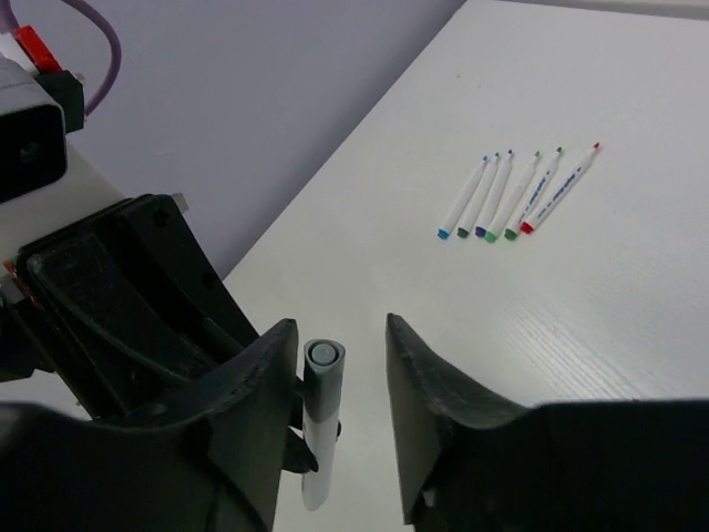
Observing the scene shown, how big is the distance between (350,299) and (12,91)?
43.5 centimetres

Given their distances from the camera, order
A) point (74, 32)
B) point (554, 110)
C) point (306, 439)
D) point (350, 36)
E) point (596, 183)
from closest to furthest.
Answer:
point (306, 439), point (596, 183), point (554, 110), point (74, 32), point (350, 36)

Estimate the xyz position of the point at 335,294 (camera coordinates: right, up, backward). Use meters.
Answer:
(-0.028, -0.033, -0.576)

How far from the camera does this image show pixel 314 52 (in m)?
0.686

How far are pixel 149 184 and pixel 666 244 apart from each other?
68.9 centimetres

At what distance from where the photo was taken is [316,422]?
144 millimetres

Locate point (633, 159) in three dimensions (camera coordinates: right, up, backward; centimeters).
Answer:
(25.5, 10.2, -39.9)

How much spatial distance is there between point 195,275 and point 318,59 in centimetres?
61.6

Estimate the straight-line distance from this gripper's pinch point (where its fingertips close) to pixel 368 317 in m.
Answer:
0.371

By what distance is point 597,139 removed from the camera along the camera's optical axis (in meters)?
0.433

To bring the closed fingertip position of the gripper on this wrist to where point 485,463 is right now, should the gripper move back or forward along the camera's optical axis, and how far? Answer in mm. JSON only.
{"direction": "back", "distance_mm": 102}

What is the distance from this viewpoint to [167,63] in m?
0.617

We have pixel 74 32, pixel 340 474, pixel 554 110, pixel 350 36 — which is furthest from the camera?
pixel 350 36

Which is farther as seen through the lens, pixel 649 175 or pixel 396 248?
pixel 396 248

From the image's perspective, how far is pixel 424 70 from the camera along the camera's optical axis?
0.691 m

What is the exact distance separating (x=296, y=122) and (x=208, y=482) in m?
0.734

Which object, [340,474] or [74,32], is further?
[74,32]

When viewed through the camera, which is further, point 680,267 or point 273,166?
point 273,166

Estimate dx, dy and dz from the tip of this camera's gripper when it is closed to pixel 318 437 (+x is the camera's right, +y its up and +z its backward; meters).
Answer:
(-0.008, -0.039, -0.002)

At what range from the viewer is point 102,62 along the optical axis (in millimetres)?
588

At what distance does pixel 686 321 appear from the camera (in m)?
0.314

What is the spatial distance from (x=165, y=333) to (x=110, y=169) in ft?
1.999

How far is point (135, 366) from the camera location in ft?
0.587

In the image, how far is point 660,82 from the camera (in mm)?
418

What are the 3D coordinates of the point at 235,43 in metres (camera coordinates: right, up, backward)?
(-0.178, 0.331, -0.637)

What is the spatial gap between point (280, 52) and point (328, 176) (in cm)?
20.1

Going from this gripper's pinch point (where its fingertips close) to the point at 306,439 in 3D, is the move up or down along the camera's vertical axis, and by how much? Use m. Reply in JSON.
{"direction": "down", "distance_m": 0.043}
